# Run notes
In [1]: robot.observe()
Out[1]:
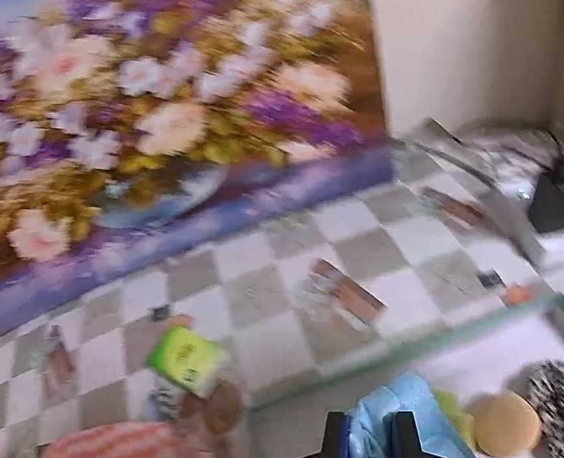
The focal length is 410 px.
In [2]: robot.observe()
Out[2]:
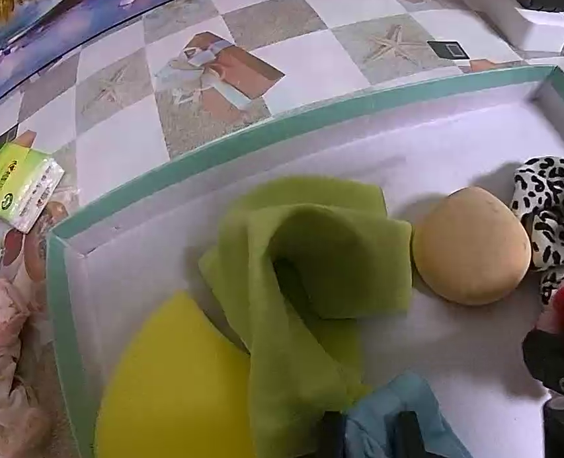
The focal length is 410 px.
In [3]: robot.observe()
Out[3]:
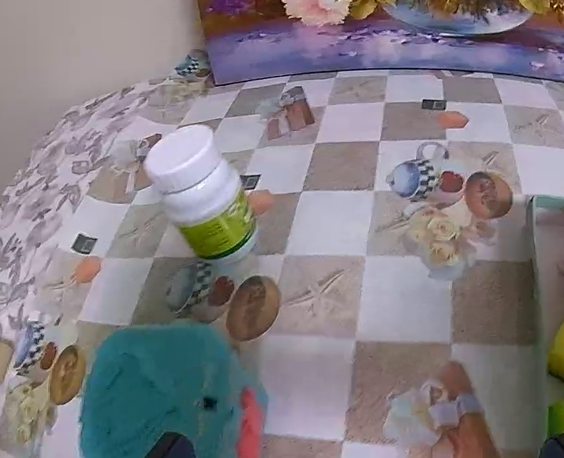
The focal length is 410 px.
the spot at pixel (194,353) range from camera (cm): 18
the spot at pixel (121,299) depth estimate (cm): 33
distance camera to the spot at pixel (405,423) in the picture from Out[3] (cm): 20
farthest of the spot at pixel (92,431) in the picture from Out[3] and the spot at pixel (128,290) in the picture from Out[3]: spot at pixel (128,290) in the picture from Out[3]
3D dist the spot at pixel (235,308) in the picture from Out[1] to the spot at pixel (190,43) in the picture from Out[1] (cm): 28
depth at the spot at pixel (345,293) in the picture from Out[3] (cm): 27
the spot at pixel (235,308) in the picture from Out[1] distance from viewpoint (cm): 40
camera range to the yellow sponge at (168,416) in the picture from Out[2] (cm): 13
